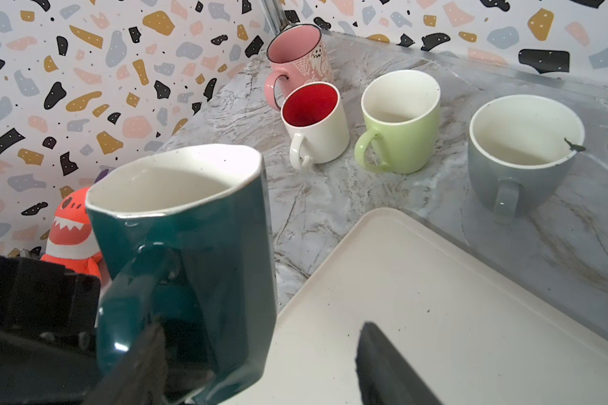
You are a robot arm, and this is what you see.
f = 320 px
Question: Which way would a fan aimed from the grey mug near 524,136 at the green mug near 400,102 push the air, right or left as seen by the camera?
Answer: Left

Question: From the camera's view, the grey mug near 524,136 is on which side of the pink mug near 304,62: left or right?
Answer: Right

Question: With the camera turned upside down around its lens axis, which side of the pink mug near 304,62 would the green mug near 400,102 be on, left or right?
Answer: Left

